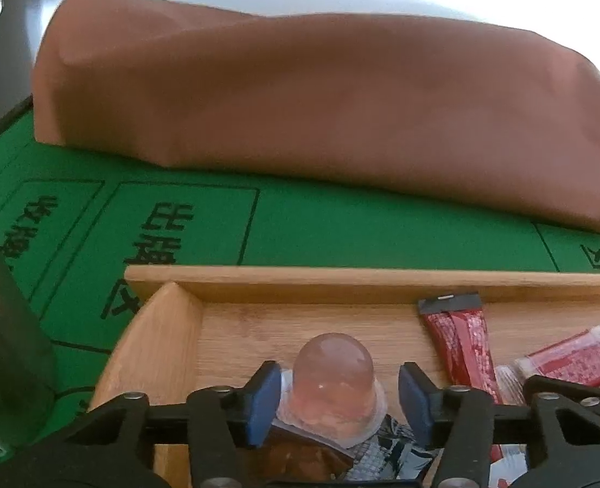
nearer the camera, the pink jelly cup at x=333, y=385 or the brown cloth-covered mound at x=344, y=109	The pink jelly cup.
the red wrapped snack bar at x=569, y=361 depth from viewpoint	6.8 inches.
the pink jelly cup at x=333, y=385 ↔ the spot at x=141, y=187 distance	9.4 inches.
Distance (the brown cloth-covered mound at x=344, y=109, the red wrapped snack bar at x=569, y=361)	9.7 inches.
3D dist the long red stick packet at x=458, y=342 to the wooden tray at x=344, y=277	2.6 inches.
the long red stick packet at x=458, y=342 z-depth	7.3 inches.
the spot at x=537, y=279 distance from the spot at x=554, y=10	27.2 inches.
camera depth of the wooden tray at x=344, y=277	8.2 inches.
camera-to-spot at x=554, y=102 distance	13.7 inches.
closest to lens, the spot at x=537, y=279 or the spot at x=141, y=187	The spot at x=537, y=279.
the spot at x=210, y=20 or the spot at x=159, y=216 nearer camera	The spot at x=159, y=216.
